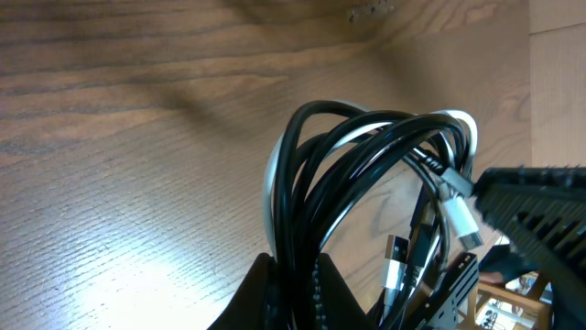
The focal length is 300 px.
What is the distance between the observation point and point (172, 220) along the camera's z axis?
0.757 ft

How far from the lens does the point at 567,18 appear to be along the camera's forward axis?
57.7cm

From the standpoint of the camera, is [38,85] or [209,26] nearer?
[38,85]

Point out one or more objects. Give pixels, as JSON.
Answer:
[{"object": "white strand", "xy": [269, 188]}]

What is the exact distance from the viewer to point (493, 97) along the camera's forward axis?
55.2cm

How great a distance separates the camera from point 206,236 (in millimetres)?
248

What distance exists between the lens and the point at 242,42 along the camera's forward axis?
0.819 ft

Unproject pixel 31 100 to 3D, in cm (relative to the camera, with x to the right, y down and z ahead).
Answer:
(-15.7, -3.9, 17.5)

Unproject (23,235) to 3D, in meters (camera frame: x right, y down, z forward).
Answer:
(-0.166, 0.042, 0.179)

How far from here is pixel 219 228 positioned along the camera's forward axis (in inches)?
10.01

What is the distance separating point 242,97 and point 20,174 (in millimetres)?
156

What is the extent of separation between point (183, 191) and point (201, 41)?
0.117 meters

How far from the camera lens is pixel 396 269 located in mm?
145

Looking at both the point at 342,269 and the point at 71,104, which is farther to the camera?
the point at 342,269

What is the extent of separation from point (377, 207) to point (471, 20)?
1.152 feet

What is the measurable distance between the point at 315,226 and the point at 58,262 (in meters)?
0.196

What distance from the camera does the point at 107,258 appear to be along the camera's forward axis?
0.207 metres

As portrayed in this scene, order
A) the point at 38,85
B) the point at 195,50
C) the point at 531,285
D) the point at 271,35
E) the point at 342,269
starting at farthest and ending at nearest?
the point at 531,285
the point at 342,269
the point at 271,35
the point at 195,50
the point at 38,85
